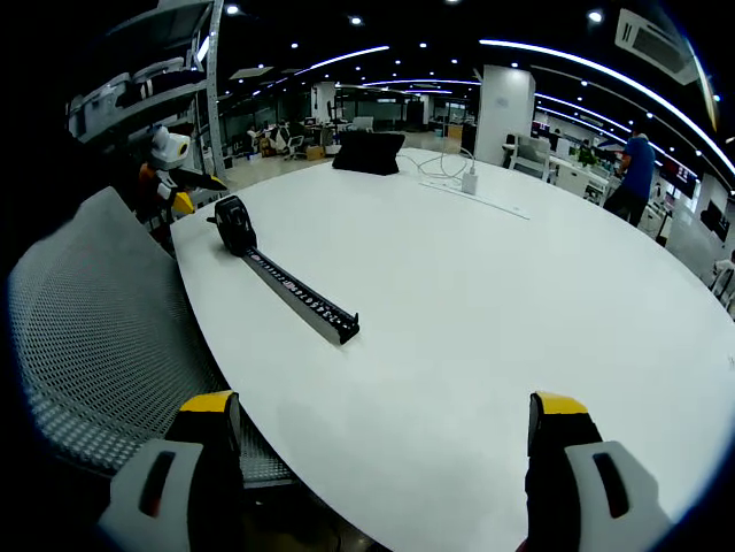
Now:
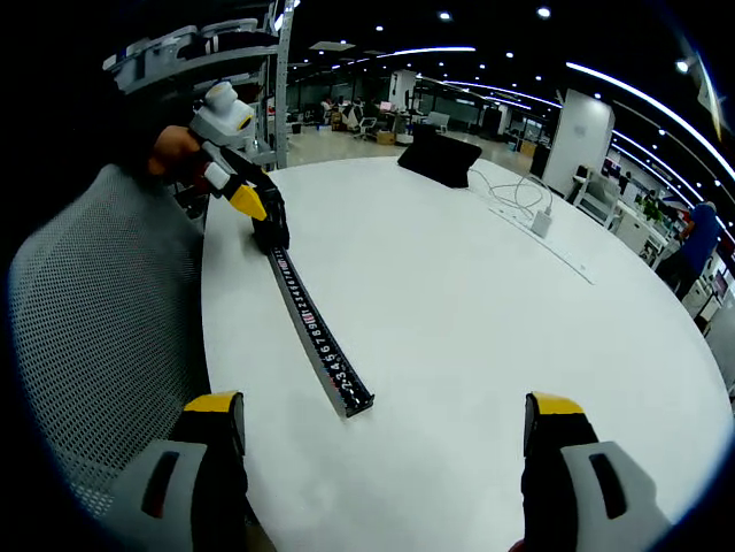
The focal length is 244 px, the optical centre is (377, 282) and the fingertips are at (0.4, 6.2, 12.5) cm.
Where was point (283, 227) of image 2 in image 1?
[249, 229]
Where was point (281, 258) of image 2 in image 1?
[254, 254]
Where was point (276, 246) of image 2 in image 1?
[246, 247]
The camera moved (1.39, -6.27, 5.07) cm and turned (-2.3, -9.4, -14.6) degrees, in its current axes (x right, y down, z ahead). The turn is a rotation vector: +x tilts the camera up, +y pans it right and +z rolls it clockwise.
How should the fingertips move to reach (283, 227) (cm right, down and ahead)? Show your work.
In image 1: (249, 229)
Lens distortion: too large to triangulate
Depth ≈ 30.6 cm
Right of the camera ≈ -12.7 cm
Down from the camera ≈ -7.5 cm
Offset = (right, down, depth) - fingertips = (-12.7, -7.5, 30.6) - (0.4, 6.2, 12.5) = (-13.1, -13.7, 18.1) cm
Would the fingertips close on that exact spot? no
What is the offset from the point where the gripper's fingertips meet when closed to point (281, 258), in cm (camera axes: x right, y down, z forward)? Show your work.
In image 1: (254, 254)
Lens distortion: too large to triangulate
Depth ≈ 30.2 cm
Right of the camera ≈ -12.5 cm
Down from the camera ≈ -3.2 cm
Offset = (right, down, depth) - fingertips = (-12.5, -3.2, 30.2) - (0.4, 6.2, 12.5) = (-12.9, -9.4, 17.7) cm
Would the fingertips close on that exact spot? no
